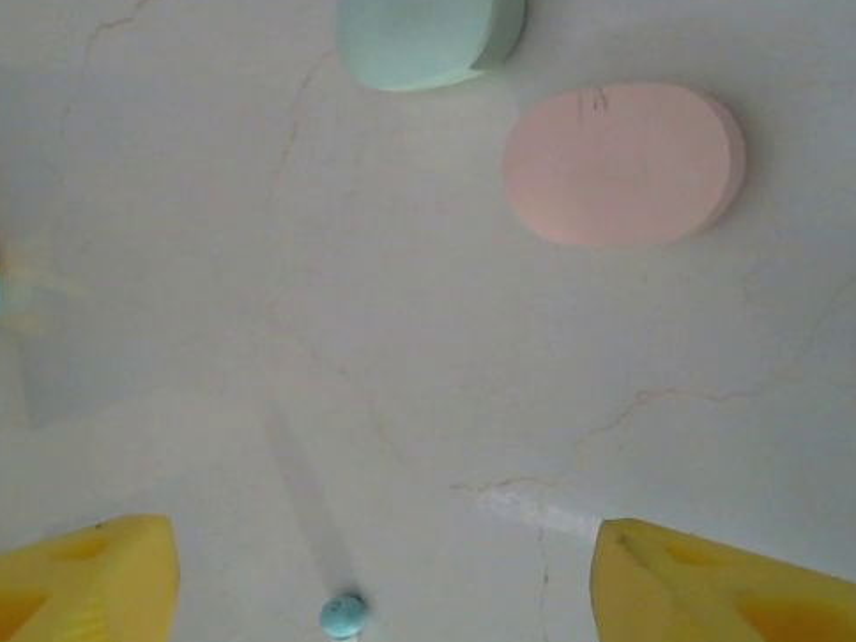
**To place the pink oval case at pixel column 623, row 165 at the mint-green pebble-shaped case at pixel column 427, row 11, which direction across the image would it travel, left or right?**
Left.

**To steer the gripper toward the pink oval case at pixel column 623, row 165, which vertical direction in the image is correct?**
Up.

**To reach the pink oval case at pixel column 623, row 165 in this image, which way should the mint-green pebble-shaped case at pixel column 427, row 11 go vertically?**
Down.

